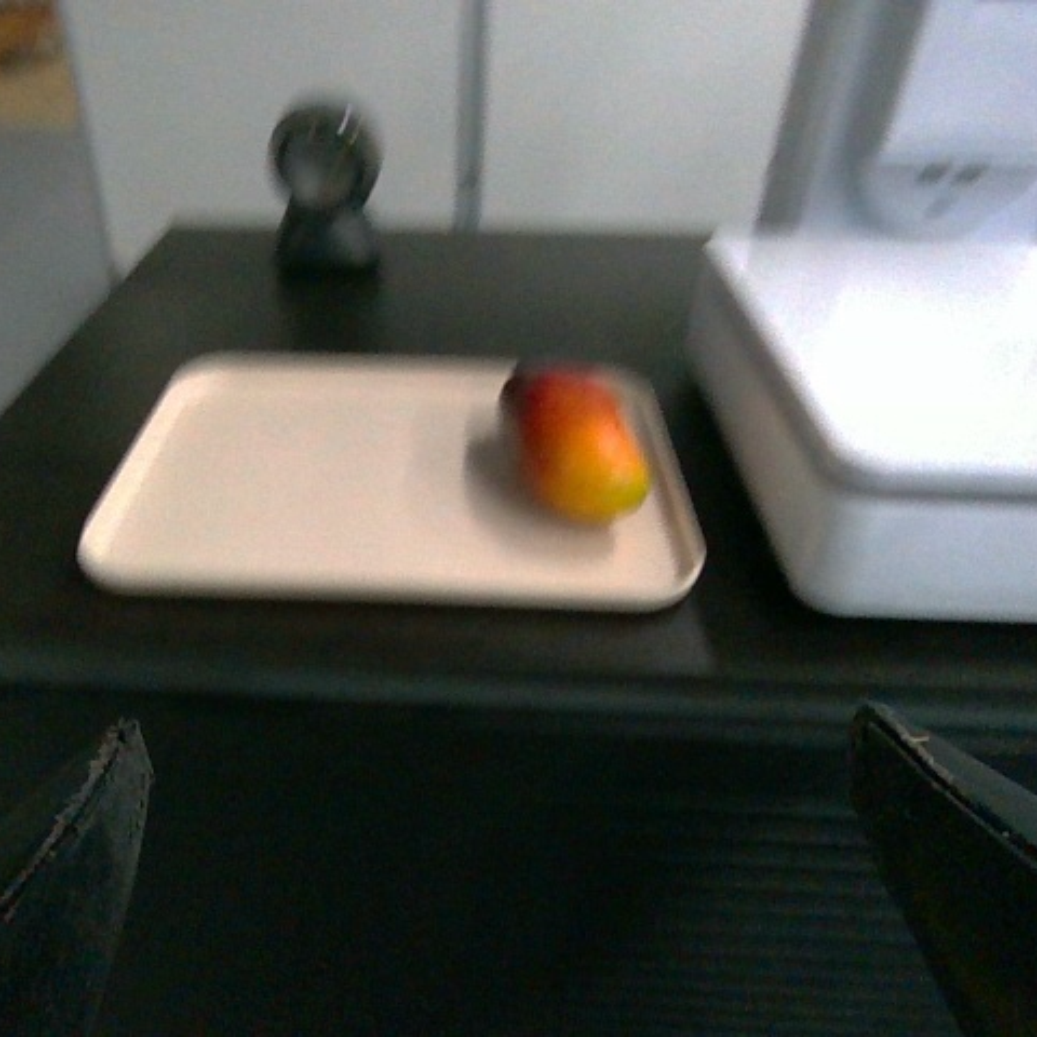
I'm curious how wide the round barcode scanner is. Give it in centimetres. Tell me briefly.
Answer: Best guess: 7.7 centimeters.
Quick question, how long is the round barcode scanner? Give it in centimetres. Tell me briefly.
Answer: Estimated 13.0 centimeters.
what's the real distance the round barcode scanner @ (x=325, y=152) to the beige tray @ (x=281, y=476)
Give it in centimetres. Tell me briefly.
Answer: I get 34.7 centimeters.
